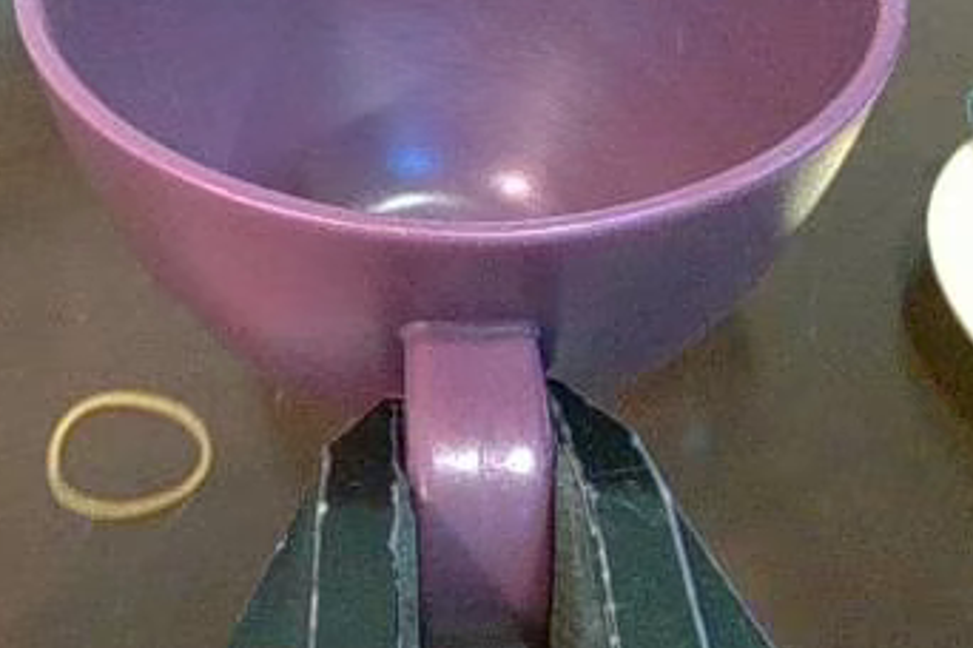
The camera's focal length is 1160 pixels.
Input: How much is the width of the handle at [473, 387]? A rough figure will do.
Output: 11 millimeters.
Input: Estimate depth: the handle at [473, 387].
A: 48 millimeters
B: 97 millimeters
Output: B: 97 millimeters
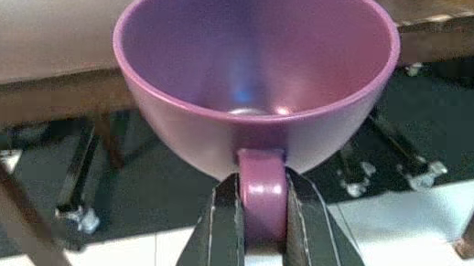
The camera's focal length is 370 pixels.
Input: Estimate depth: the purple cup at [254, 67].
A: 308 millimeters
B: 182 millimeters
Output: B: 182 millimeters
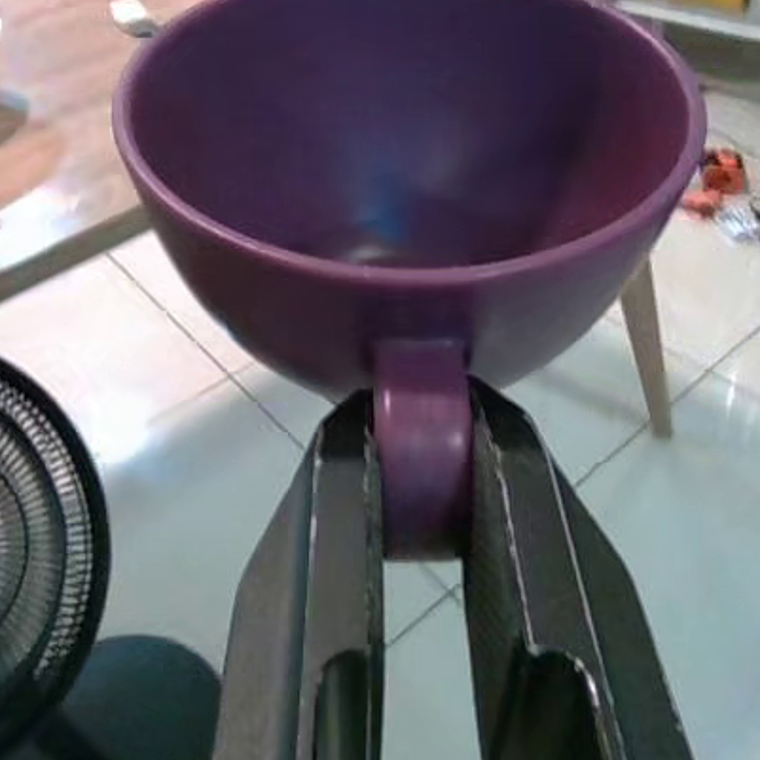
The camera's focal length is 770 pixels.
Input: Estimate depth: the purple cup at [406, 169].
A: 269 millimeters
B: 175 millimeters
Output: B: 175 millimeters
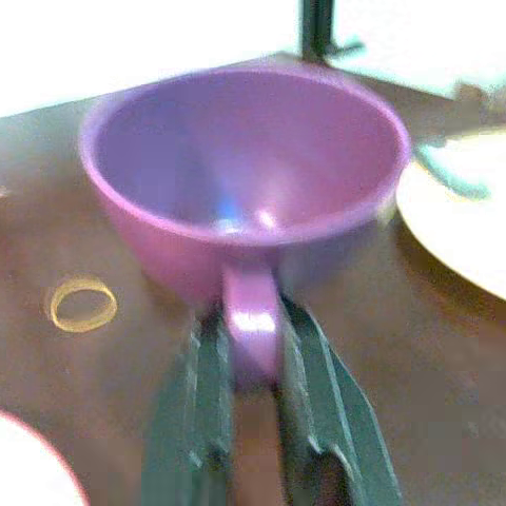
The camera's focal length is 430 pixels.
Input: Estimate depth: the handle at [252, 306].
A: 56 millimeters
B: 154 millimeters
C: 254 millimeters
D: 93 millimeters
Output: D: 93 millimeters
